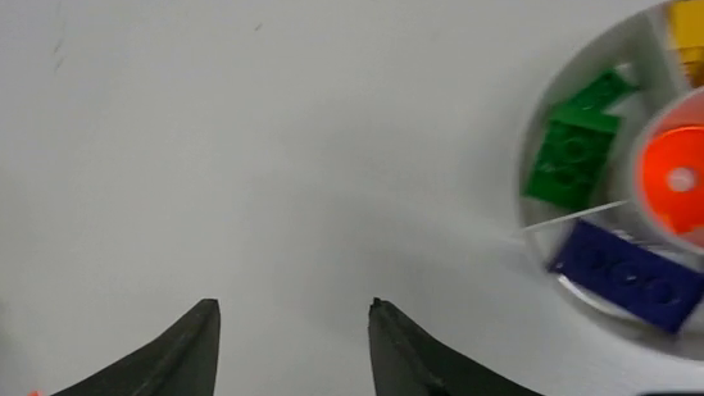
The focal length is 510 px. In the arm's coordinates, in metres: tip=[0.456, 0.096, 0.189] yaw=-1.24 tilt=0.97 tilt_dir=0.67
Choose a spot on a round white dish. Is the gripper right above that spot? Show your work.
Round white dish: at (582, 72)
Where the gripper would land: (432, 279)
Offset right in the picture ≈ 0.087 m
Offset up in the picture ≈ 0.101 m
Picture right, in the arm's axes = (cos(yaw), sin(yaw)) = (cos(-1.24), sin(-1.24)) = (0.325, -0.946)
Picture up, in the arm's axes = (-sin(yaw), cos(yaw)) = (0.946, 0.325)
Move = offset right × picture right + offset up × picture up = 0.087 × (0.325, -0.946) + 0.101 × (0.946, 0.325) = (0.124, -0.049) m
New position = tip + move = (0.456, 0.096) + (0.124, -0.049) = (0.580, 0.047) m
Distance to move = √(0.124² + (-0.049)²) = 0.133 m
Lined up (within 0.02 m)? 0.133 ≥ 0.02, so no
